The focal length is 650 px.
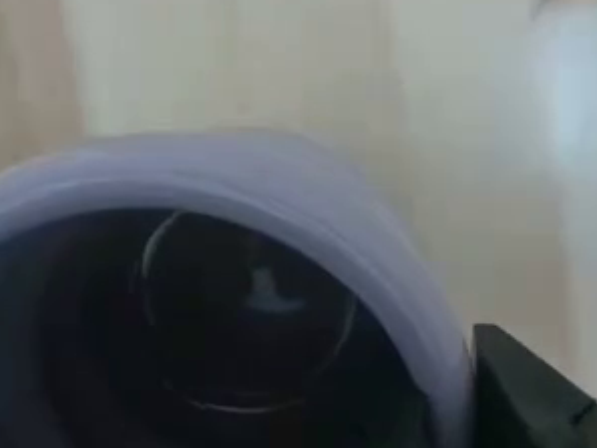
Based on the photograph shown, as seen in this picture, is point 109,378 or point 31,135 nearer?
point 109,378

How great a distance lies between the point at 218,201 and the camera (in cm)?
8.1

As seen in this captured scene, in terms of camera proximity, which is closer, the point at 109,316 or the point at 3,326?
the point at 3,326

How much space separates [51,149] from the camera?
0.204 metres

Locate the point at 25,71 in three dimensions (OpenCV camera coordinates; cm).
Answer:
(-8.1, -4.5, 20.5)

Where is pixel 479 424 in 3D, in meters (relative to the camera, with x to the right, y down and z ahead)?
(0.024, 0.027, 0.084)

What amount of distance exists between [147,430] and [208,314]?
0.086ft

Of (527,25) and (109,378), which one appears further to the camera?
(527,25)

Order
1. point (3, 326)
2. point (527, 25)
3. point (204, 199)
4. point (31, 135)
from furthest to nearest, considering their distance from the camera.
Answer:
point (31, 135), point (527, 25), point (3, 326), point (204, 199)

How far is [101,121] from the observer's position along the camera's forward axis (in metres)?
0.202

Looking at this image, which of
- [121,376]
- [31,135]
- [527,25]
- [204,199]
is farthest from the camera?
[31,135]

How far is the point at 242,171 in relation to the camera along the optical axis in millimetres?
84

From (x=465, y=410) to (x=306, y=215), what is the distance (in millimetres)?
34

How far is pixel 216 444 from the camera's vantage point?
0.136 m

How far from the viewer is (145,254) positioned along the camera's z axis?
140mm

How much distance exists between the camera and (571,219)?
0.598 feet

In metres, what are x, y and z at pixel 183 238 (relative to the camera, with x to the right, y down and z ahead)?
(-0.024, 0.003, 0.140)

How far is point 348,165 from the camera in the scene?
18.8 cm

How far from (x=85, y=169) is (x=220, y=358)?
0.070 metres

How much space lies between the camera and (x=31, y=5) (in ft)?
0.671

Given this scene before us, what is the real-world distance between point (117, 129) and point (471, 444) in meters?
0.149

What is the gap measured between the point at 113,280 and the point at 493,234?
106 millimetres
